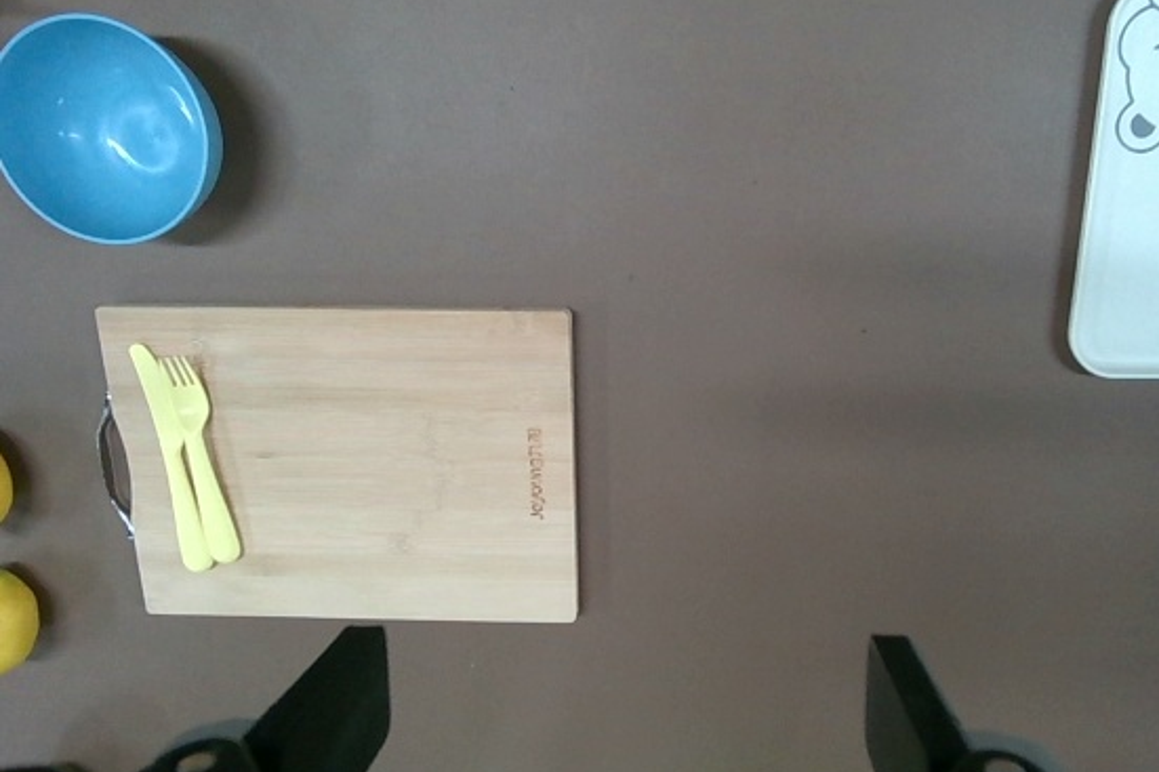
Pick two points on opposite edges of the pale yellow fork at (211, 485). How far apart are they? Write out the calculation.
Actual size ≈ 15.4 cm
Opposite edges: (178, 356), (230, 560)
Apparent size = √((230 - 178)² + (560 - 356)²) = 211 px
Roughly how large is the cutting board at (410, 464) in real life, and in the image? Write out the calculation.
Actual size ≈ 32.5 cm
Opposite edges: (127, 461), (573, 466)
Apparent size = √((573 - 127)² + (466 - 461)²) = 446 px
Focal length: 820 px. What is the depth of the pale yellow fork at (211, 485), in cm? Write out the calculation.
Distance from the camera = focal length · actual size / apparent size = 820 · 15.4 / 211 = 59.8 cm
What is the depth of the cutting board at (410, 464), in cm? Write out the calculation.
Distance from the camera = focal length · actual size / apparent size = 820 · 32.5 / 446 = 59.8 cm
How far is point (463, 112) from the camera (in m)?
0.539
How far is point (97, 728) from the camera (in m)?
0.655
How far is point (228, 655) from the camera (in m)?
0.638
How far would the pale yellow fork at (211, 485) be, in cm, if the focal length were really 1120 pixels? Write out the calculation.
Distance from the camera = focal length · actual size / apparent size = 1120 · 15.4 / 211 = 81.7 cm
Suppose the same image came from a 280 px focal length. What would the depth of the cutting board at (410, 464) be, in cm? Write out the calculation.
Distance from the camera = focal length · actual size / apparent size = 280 · 32.5 / 446 = 20.4 cm
